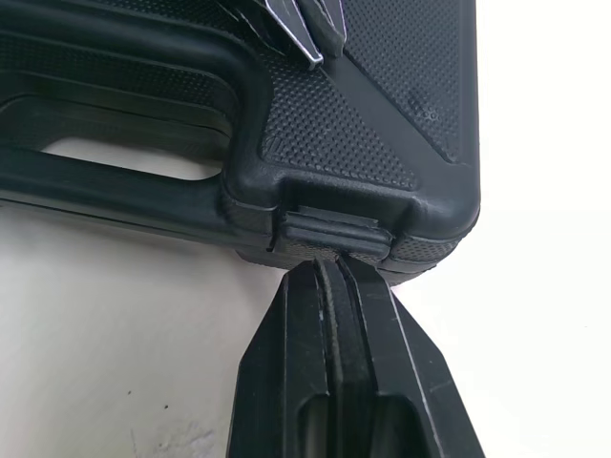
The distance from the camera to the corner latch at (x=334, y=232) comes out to 9.8 cm.
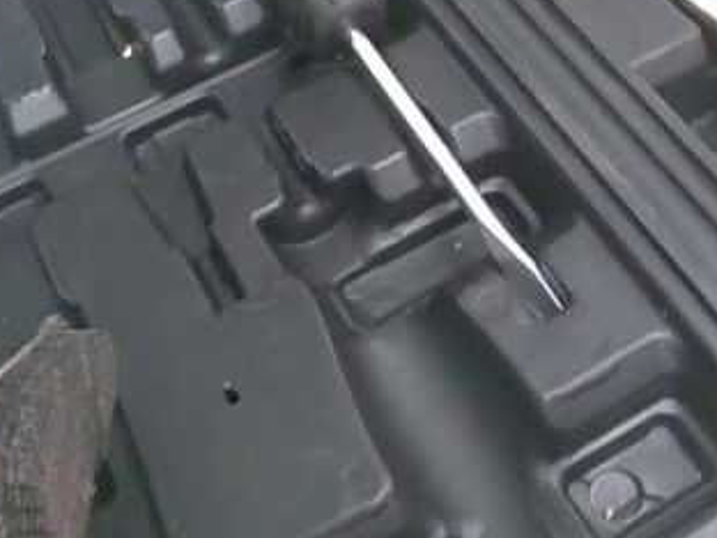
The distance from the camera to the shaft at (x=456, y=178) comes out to 18.2 cm.
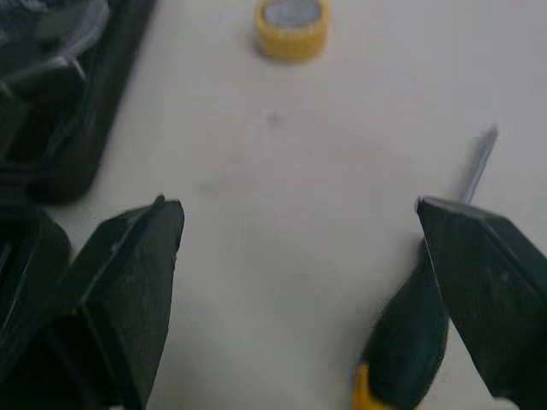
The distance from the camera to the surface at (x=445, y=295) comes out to 8.2 cm.
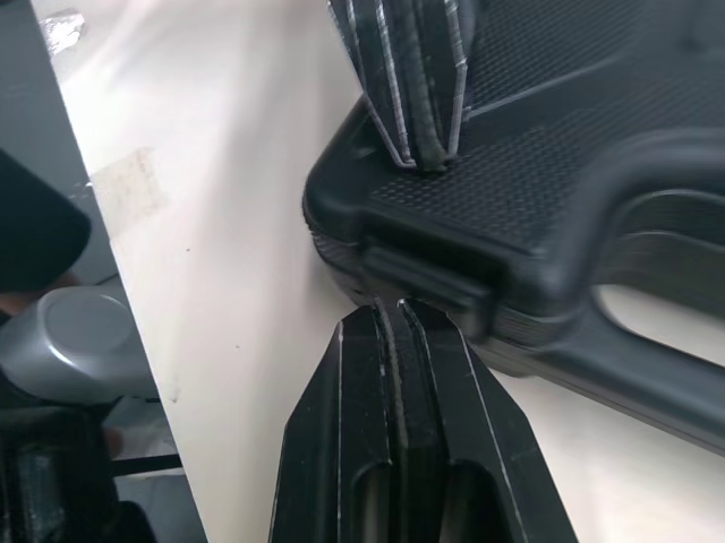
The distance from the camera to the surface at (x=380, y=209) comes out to 9.3 cm.
